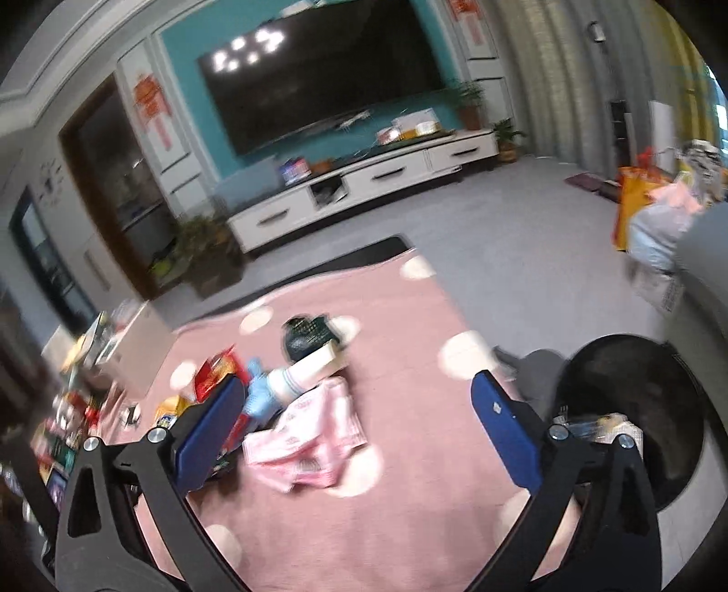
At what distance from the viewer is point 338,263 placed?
1.853 feet

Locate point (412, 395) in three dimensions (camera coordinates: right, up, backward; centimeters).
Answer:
(5.5, -10.7, -28.7)

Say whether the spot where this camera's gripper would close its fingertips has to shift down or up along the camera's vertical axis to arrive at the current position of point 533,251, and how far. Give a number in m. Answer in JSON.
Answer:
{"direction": "up", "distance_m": 0.227}

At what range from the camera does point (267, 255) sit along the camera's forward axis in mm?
1890

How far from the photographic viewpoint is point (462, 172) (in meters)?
1.892

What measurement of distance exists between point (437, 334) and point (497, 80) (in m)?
2.488

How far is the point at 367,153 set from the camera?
1733mm

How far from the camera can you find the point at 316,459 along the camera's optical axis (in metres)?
0.231

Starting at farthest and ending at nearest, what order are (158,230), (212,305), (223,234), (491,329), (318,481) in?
(158,230) → (223,234) → (212,305) → (491,329) → (318,481)

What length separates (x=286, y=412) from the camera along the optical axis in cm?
27.0

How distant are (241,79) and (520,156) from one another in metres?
2.334

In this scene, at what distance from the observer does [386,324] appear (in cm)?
38.6

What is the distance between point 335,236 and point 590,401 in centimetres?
163.5

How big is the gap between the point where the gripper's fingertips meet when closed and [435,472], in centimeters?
16.2

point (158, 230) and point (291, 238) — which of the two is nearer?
point (291, 238)

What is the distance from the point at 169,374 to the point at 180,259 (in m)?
3.042

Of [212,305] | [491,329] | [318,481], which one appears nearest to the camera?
[318,481]

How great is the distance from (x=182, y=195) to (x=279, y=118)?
3.144 feet

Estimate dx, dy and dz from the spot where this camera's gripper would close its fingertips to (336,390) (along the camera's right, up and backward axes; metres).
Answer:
(-0.026, -0.059, -0.143)

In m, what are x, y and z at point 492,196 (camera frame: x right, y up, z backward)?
(0.816, 0.618, -1.520)

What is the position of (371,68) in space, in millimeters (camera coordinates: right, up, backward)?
(79, 1606, -1505)

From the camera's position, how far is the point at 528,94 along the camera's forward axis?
1.575 metres

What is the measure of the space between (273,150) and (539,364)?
2009 mm

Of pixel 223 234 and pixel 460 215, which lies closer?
pixel 460 215

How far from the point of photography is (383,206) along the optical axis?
1.880m

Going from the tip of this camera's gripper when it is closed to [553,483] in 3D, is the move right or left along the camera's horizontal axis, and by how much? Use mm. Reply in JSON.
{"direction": "right", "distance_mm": 45}
